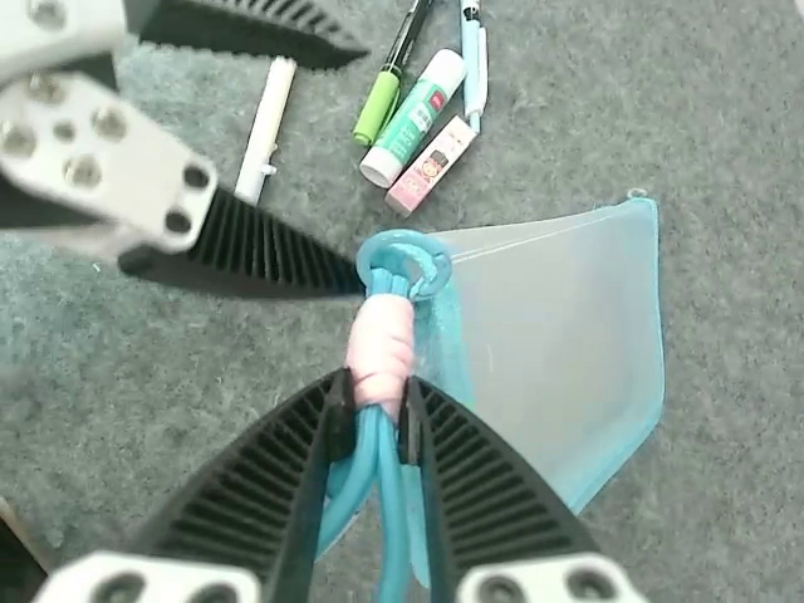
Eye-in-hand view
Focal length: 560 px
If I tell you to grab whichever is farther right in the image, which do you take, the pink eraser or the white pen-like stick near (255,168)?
the pink eraser
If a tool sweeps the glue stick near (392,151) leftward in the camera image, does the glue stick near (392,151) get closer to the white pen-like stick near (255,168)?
yes
